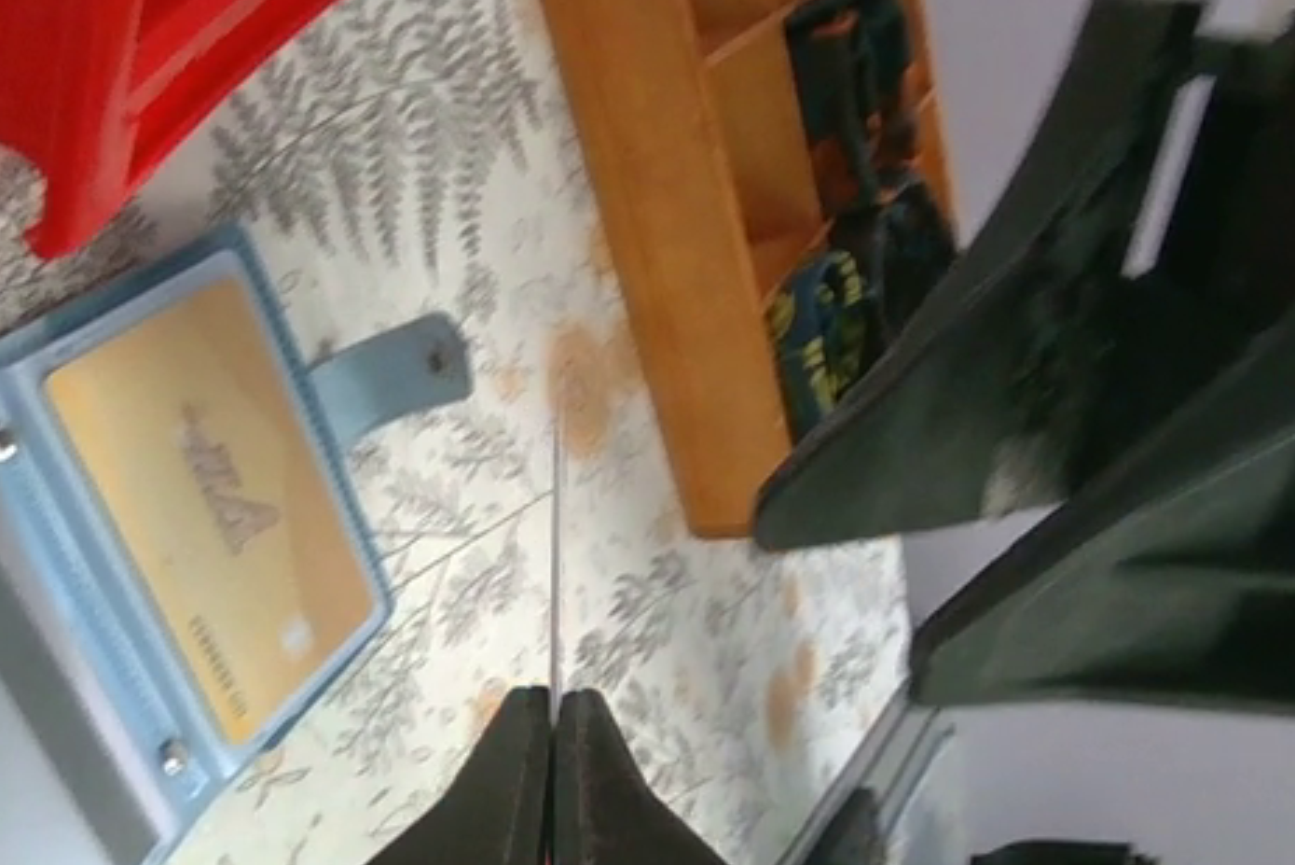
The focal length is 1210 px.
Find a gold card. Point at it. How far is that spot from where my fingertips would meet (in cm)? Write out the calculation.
Where the fingertips would meet: pixel (556, 707), depth ≈ 14.9 cm
Gold card: pixel (177, 404), depth ≈ 24.0 cm
Ahead = object depth - fingertip depth = 24.0 - 14.9 = 9.1 cm
Right of the fingertips ≈ -7.7 cm
Down from the fingertips ≈ -4.9 cm
Distance = sqrt(ahead^2 + right^2 + down^2) = sqrt(9.1^2 + (-7.7)^2 + (-4.9)^2) = 12.9 cm
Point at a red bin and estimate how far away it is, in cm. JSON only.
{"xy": [51, 9], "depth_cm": 16.2}
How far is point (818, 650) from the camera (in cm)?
61.3
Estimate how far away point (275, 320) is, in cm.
26.6
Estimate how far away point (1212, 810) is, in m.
0.780
